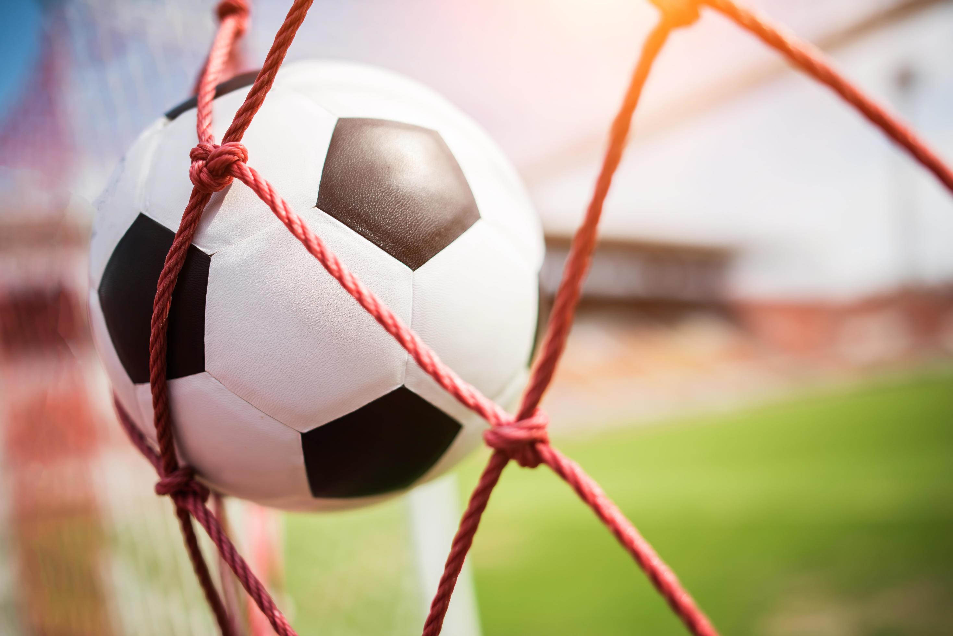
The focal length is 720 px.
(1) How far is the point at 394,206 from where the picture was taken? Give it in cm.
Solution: Approximately 35.5 centimetres.
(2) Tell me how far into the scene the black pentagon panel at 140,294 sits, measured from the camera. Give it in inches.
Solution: Approximately 13.8 inches.
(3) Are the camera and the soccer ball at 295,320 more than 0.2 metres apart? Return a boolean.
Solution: True
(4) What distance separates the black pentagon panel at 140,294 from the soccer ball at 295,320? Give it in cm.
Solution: Approximately 8.4 centimetres.
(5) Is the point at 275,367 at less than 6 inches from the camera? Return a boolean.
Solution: False
